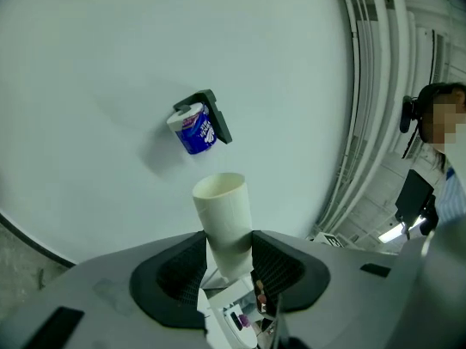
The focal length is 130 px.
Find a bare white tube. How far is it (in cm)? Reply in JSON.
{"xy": [224, 208], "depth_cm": 8.2}
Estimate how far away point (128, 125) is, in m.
0.309
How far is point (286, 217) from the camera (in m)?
1.305
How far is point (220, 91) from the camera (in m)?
0.392
